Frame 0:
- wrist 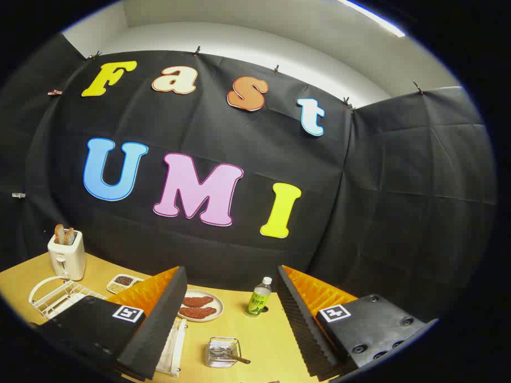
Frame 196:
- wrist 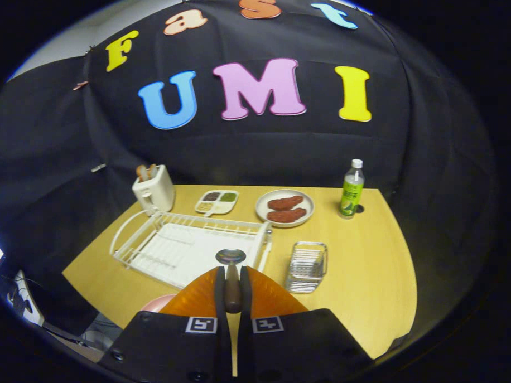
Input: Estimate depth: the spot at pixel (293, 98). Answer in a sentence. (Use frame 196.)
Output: The camera is 63.7 centimetres from the spot at pixel (293, 98).
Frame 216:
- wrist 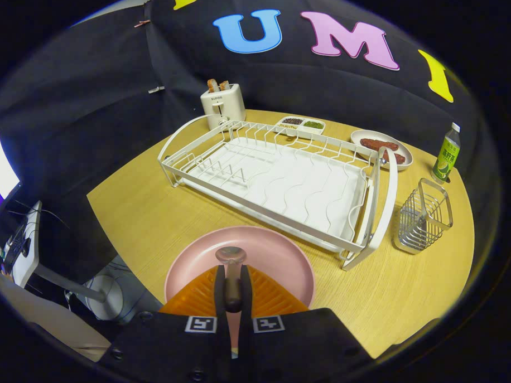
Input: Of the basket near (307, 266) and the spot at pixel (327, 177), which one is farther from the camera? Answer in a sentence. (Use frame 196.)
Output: The spot at pixel (327, 177) is further away.
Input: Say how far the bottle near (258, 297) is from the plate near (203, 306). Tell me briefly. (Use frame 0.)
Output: Best guess: 20.9 centimetres.
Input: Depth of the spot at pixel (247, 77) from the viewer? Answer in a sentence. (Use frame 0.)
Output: It's about 81.5 centimetres away.
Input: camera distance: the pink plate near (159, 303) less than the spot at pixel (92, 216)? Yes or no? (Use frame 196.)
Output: Yes.
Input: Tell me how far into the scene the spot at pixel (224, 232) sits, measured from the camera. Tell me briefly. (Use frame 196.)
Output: Roughly 52.6 centimetres from the viewpoint.
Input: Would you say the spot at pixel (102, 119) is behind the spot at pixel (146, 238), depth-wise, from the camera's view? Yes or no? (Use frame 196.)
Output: Yes.
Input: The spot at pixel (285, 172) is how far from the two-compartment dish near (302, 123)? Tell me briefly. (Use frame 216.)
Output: Close to 31.2 centimetres.
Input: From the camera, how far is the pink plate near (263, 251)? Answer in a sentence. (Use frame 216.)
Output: I'd estimate 25.2 centimetres.
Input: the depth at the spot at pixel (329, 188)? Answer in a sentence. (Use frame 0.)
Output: It's 96.9 centimetres away.
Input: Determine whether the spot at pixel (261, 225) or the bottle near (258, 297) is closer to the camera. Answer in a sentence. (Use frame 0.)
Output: I'd say the bottle near (258, 297).
